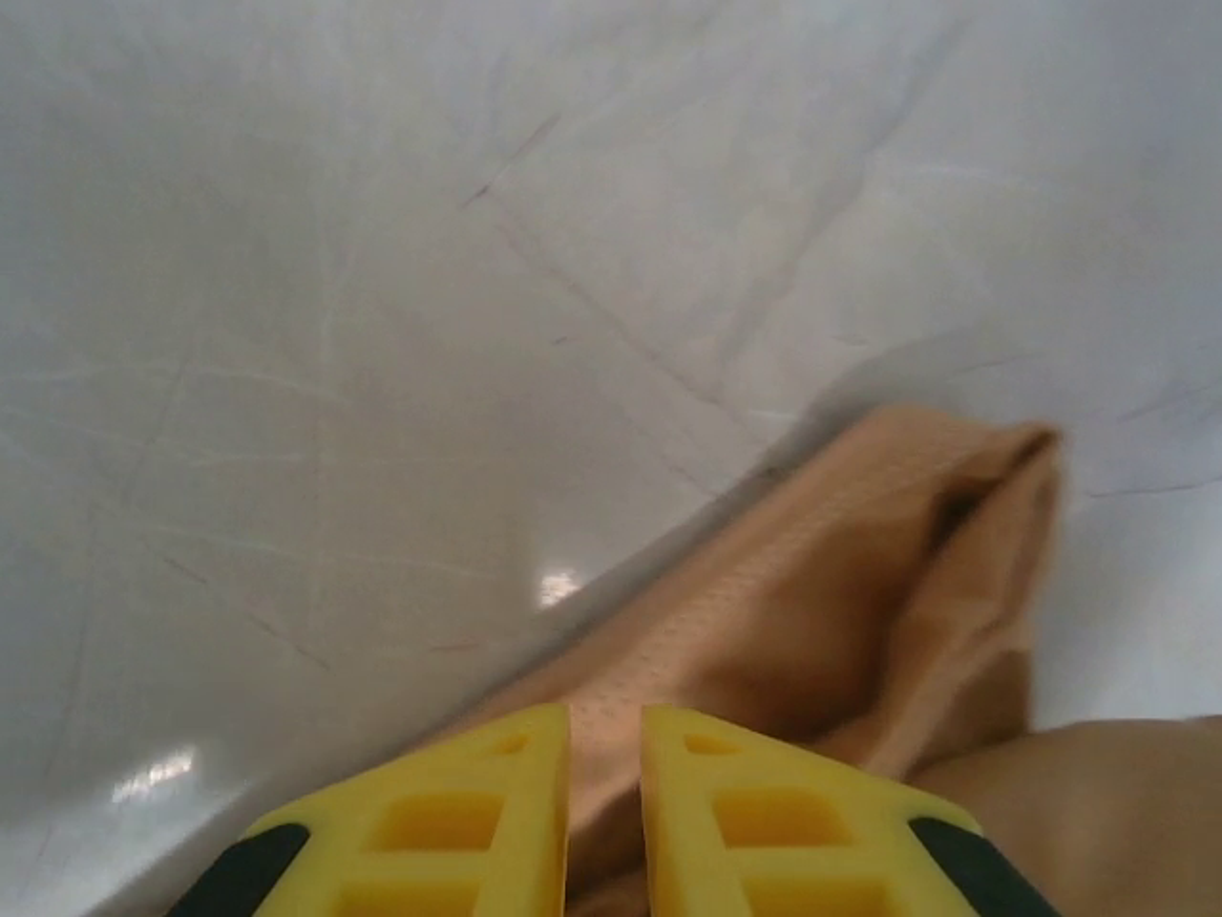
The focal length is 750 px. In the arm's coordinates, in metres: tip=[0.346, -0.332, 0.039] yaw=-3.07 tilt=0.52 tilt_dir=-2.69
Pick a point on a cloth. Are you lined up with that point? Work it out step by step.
Cloth: at (850, 625)
Where the gripper would land: (562, 694)
Error right in the image ≈ 0.049 m
Error up in the image ≈ 0.000 m
Image right, in the arm's axes = (cos(yaw), sin(yaw)) = (cos(-3.07), sin(-3.07)) = (-0.997, -0.072)
Image up, in the arm's axes = (-sin(yaw), cos(yaw)) = (0.072, -0.997)
Move = error right × image right + error up × image up = 0.049 × (-0.997, -0.072) + 0.000 × (0.072, -0.997) = (-0.049, -0.004) m
New position = tip + move = (0.346, -0.332) + (-0.049, -0.004) = (0.297, -0.336) m
Distance to move = √((-0.049)² + (-0.004)²) = 0.049 m
Lined up (within 0.02 m)? 0.049 ≥ 0.02, so no
